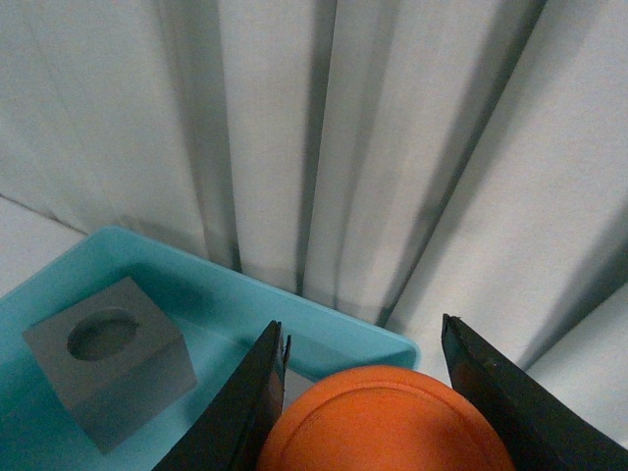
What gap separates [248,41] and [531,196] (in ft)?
0.58

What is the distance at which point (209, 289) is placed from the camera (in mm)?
376

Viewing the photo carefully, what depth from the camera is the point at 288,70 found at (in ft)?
0.75

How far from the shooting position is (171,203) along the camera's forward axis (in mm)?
372

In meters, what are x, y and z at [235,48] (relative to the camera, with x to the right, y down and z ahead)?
(-0.044, -0.108, 0.218)

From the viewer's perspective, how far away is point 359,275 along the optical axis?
0.31m

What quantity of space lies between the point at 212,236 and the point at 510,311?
28.1cm

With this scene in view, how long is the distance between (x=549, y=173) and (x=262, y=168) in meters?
0.18

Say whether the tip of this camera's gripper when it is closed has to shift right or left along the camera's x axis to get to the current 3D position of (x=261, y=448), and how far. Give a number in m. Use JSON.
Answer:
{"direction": "left", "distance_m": 0.018}

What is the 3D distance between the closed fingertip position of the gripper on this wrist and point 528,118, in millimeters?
147

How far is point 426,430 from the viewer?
7.1 centimetres

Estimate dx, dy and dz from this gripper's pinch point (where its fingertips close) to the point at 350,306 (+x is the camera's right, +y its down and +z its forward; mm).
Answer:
(24, 35, 240)

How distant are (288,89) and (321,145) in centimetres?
4.0

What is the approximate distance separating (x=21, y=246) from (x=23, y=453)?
0.28 metres

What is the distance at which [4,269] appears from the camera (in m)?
0.47

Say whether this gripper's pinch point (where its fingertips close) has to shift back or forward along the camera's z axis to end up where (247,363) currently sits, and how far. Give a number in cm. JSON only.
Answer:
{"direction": "back", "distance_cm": 2.0}

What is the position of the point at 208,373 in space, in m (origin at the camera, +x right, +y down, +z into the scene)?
(-0.105, 0.132, 0.387)

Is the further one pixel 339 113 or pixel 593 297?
pixel 593 297

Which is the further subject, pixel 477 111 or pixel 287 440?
pixel 477 111

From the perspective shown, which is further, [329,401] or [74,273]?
[74,273]

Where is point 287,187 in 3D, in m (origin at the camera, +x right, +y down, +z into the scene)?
(-0.021, -0.040, 0.297)

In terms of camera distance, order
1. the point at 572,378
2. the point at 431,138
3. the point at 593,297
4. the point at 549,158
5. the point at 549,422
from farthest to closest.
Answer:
the point at 572,378 → the point at 593,297 → the point at 431,138 → the point at 549,158 → the point at 549,422

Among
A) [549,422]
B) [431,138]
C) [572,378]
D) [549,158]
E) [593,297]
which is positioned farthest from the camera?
[572,378]

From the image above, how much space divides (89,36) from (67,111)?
96mm

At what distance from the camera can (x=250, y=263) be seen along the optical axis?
0.36 m

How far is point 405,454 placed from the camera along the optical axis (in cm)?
6.9

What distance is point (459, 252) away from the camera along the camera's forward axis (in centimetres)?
25.2
